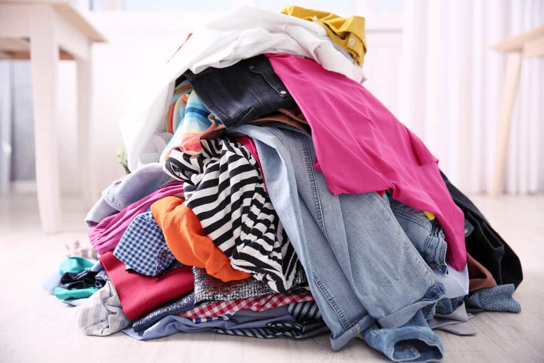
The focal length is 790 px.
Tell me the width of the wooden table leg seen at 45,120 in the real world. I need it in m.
0.054 meters

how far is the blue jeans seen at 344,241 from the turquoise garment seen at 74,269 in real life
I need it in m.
0.645 meters

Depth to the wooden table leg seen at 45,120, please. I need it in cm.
220.3 centimeters

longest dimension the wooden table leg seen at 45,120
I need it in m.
0.602 meters

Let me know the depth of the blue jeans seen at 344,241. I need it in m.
1.413 meters

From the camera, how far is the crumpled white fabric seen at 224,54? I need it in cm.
153.0 centimeters

